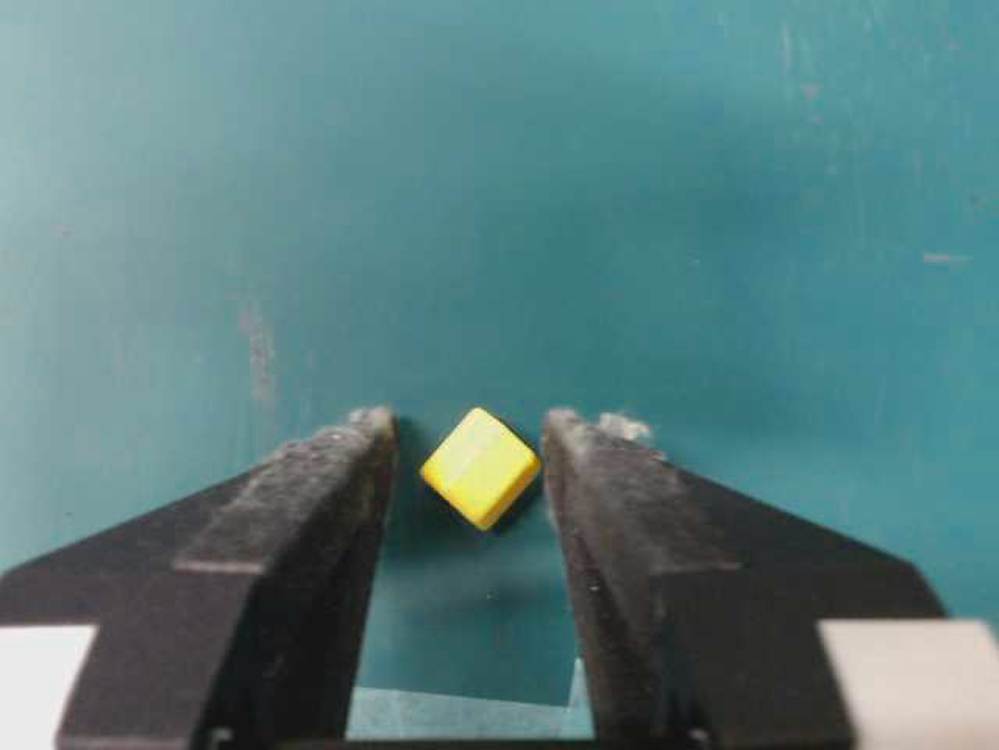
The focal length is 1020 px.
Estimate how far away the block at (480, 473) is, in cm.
14.1
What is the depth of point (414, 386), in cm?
15.5
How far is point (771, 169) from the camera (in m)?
0.164
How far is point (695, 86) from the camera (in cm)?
16.0
